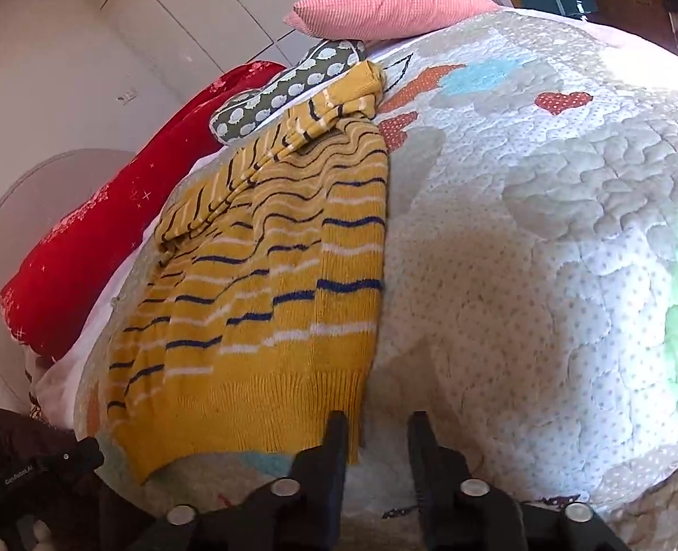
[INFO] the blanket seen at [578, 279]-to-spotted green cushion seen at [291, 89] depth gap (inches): 24.9
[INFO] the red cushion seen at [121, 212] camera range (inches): 31.3
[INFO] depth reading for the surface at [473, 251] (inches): 5.7
